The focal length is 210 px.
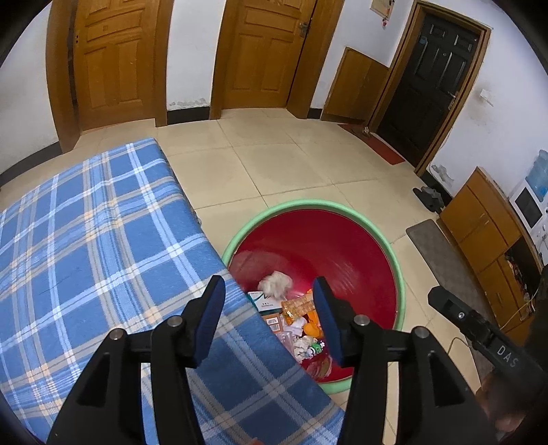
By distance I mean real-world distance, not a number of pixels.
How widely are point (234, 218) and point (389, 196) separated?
112.1 centimetres

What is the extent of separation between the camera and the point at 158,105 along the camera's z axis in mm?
1222

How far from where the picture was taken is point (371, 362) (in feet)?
0.17

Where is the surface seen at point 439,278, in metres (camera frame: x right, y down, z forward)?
(1.021, 0.319, 0.948)

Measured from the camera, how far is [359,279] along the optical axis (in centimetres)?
31.9

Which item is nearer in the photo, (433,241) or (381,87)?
(433,241)

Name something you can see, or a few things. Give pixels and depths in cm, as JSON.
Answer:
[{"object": "crumpled paper", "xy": [276, 282], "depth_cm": 41.6}, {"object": "red bin", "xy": [363, 260], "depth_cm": 30.3}]

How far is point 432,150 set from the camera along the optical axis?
1566 mm

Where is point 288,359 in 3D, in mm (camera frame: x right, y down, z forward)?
(13, 106, 143)

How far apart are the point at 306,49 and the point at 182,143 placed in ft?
4.84

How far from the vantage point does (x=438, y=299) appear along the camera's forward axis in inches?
4.72

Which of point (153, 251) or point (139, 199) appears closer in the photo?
point (153, 251)

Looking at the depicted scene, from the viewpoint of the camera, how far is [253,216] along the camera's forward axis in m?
0.97

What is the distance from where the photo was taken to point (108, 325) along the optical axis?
4.87 inches

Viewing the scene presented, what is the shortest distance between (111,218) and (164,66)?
147.3 cm

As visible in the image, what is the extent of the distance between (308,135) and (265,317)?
163.7 cm

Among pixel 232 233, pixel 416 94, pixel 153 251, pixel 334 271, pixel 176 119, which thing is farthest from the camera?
pixel 416 94

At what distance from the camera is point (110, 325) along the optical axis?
12.5 centimetres
